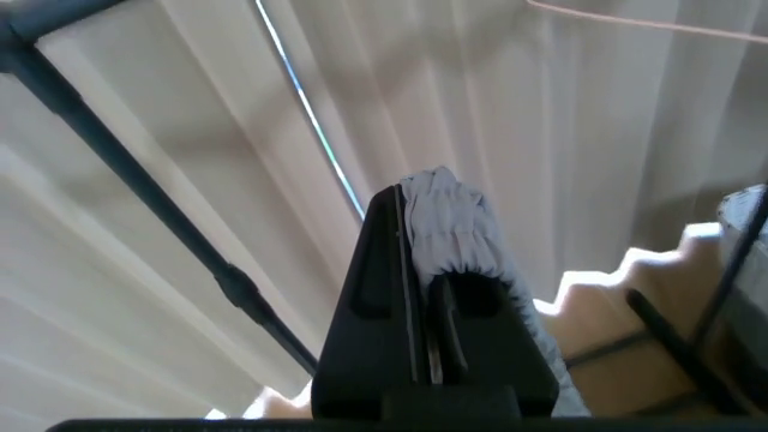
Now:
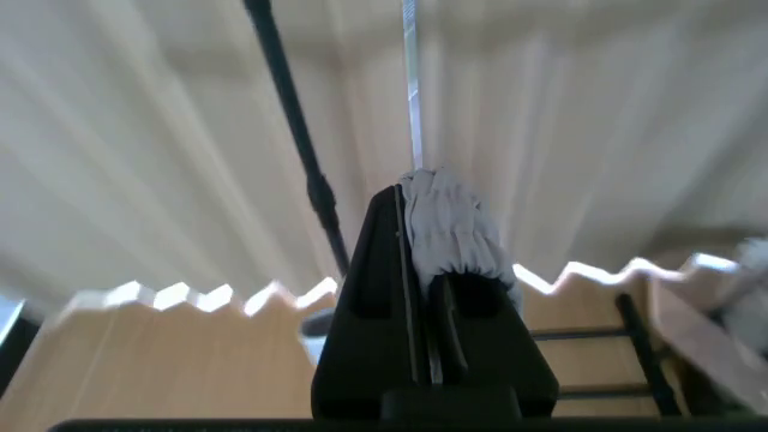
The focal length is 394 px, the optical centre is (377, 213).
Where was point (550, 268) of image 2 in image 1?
[546, 286]
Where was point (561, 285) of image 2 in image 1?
[565, 301]
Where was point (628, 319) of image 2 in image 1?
[645, 318]
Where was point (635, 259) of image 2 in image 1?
[629, 250]
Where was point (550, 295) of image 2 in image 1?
[558, 316]
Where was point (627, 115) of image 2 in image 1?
[551, 111]
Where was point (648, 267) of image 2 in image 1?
[646, 254]
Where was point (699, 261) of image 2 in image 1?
[690, 233]
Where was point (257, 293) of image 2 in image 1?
[252, 408]
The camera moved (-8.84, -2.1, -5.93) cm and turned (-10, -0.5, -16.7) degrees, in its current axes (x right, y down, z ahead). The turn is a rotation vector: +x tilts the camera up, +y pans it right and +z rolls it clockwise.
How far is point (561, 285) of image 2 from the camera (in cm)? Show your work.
Same point in image 1: (565, 301)
Lens distortion: small
Corrected for the turn = (565, 301) rotated by (10, 0.5, 16.7) degrees = (540, 281)
Disparity in x = 540 - 561 = -21 px
Pixels from centre = 540 - 377 = 163 px
Depth = (focal length × move right - pixels from centre × move ahead) / disparity = (394 × (-8.84) - 163 × (-5.93)) / (-21) = (-3482.96 - (-966.59)) / (-21) = -2516.37 / (-21) = 119.8 cm
